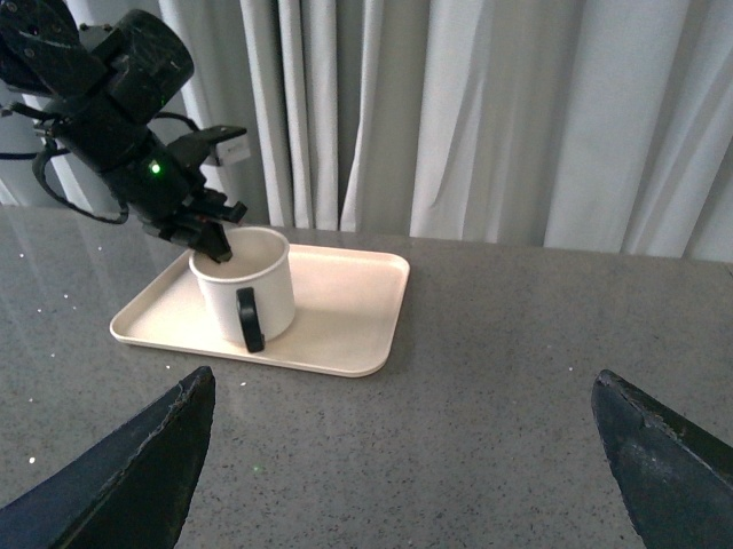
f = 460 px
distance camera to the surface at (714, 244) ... 0.592 m.
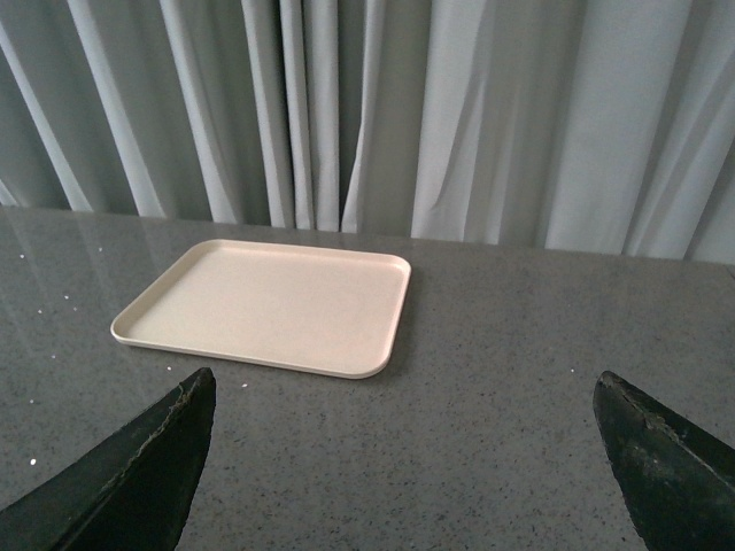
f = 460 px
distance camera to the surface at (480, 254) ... 0.641 m.
